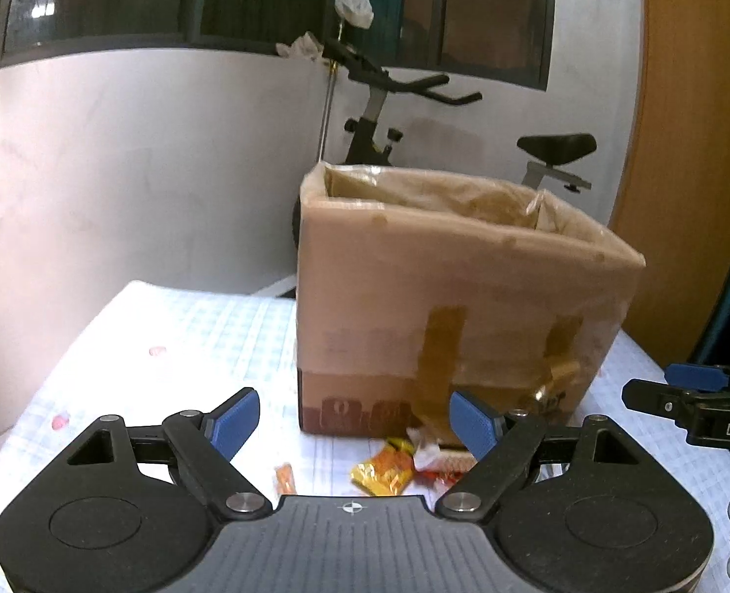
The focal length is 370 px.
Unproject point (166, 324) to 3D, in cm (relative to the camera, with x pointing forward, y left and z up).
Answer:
(46.6, 27.8, -3.8)

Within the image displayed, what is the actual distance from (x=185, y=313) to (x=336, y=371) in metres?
0.312

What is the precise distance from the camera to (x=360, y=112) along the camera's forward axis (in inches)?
58.25

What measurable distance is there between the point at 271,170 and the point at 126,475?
1454 mm

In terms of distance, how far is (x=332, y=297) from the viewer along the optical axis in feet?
0.864

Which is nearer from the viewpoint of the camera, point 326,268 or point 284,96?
point 326,268

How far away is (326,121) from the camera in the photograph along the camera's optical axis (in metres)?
1.531

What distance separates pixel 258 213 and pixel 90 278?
2.312ft

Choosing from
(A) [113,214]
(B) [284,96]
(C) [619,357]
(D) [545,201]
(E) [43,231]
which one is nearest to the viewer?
(D) [545,201]

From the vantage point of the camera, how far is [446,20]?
1230 millimetres

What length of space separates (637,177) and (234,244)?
1300 millimetres

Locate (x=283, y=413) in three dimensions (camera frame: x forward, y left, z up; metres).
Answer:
(0.355, 0.082, -0.118)

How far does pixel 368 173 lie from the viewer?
0.407m

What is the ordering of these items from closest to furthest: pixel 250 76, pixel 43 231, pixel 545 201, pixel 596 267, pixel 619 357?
pixel 596 267 → pixel 545 201 → pixel 619 357 → pixel 43 231 → pixel 250 76

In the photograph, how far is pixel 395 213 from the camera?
23.5 cm

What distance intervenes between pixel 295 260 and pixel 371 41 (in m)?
1.116

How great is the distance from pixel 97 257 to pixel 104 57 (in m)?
0.588

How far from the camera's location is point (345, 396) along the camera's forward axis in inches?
12.22

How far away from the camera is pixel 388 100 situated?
1.379 meters

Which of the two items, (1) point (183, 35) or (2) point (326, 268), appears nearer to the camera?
(2) point (326, 268)

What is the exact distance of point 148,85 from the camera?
2.654 ft

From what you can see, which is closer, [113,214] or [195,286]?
[113,214]

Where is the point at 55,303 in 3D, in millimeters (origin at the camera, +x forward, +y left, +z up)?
(777, 880, -12)
